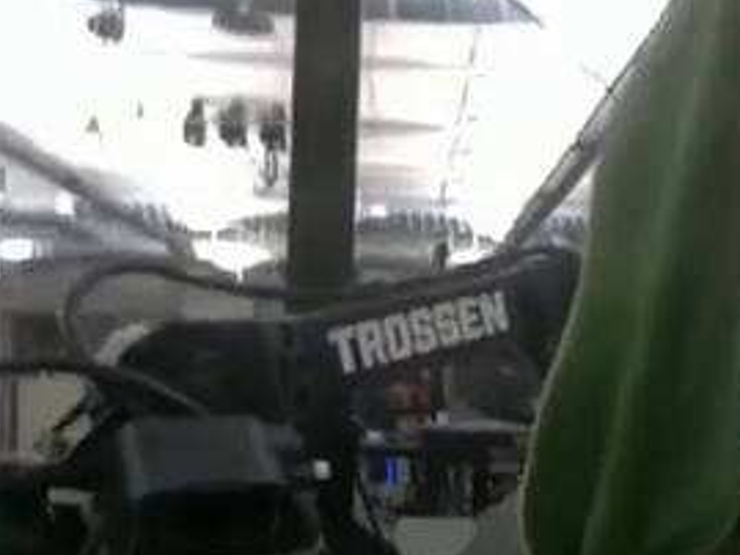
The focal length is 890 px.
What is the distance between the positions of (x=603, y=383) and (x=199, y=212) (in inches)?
186.45

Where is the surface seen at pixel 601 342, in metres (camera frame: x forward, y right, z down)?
(0.073, 0.019, 0.005)

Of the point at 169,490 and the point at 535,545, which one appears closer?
the point at 535,545

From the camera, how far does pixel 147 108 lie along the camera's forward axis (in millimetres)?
4619

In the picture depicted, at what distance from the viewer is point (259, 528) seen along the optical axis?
10.75 inches

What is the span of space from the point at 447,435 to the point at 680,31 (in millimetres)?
3605

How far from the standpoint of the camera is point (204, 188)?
4.68 m

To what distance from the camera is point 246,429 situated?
0.28 meters

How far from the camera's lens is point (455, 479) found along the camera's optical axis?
3577 millimetres

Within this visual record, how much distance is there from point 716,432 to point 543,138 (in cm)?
448.5

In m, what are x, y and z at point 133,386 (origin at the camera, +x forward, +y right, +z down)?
(0.323, -0.082, 0.039)

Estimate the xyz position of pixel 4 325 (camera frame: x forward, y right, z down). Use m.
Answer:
(4.839, -1.867, 0.263)

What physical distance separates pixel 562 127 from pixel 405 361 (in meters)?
4.15

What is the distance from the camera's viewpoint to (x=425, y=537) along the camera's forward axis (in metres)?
1.39

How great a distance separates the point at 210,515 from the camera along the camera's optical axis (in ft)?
0.87

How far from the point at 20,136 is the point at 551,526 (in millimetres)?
4941

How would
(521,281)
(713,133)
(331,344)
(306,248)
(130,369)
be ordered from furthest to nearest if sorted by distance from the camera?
(306,248)
(521,281)
(331,344)
(130,369)
(713,133)

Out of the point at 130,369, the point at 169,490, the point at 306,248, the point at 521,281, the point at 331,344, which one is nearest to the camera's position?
the point at 169,490

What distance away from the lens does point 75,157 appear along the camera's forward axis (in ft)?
15.52

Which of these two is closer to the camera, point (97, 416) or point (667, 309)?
point (667, 309)

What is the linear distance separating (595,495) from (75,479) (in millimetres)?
277

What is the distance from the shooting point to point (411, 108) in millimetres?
4492

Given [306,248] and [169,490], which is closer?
[169,490]
